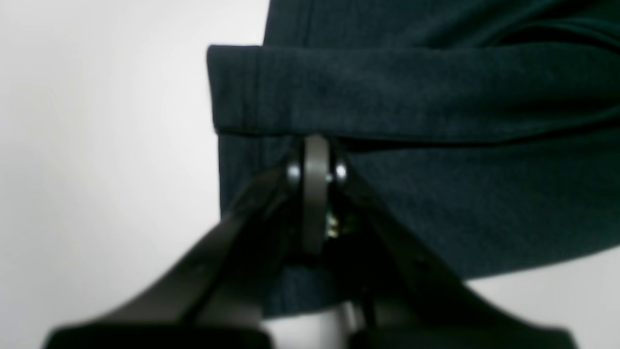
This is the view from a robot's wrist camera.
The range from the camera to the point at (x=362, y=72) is 0.12 metres.
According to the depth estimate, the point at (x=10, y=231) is 0.12 metres from the camera.
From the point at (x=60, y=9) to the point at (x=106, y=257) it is 0.12 metres.
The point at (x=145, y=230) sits 0.12 metres from the camera.
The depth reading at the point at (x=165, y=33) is 0.13 metres.
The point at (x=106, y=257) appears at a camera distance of 0.12 metres.
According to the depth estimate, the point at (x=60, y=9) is 0.13 metres from the camera.
